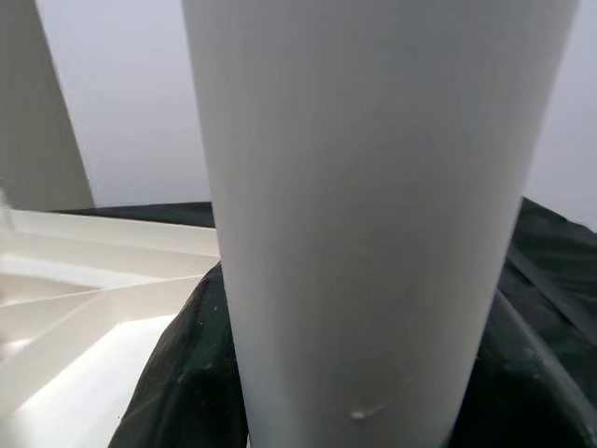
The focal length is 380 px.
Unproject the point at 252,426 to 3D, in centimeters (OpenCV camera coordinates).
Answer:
(-0.8, 3.5, 6.4)

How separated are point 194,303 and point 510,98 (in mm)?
57

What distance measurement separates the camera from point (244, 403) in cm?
6.3

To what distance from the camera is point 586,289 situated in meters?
0.30

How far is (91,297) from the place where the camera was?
0.904 feet

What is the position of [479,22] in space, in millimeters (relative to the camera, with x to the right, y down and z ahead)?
(19, -21, 40)

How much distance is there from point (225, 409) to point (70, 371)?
23.6cm

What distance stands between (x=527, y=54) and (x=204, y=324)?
0.06 meters

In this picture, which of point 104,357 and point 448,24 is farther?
point 104,357

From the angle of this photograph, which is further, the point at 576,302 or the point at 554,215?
the point at 554,215

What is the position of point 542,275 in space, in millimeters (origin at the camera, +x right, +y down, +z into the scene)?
(211, 50, 324)

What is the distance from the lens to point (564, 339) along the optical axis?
0.829 ft

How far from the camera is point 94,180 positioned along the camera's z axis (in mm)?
547

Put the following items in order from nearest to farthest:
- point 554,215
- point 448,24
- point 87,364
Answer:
point 448,24 < point 87,364 < point 554,215

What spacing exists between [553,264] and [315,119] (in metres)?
0.38

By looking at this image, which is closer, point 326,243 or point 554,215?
point 326,243

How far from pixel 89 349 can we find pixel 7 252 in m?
0.24

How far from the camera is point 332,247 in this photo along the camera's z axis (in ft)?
0.16

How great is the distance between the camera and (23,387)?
224mm

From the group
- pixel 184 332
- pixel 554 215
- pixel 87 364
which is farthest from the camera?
pixel 554 215

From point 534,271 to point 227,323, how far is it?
13.77 inches

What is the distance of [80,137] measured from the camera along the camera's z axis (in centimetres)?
52.6

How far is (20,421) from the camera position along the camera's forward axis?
20.5 cm
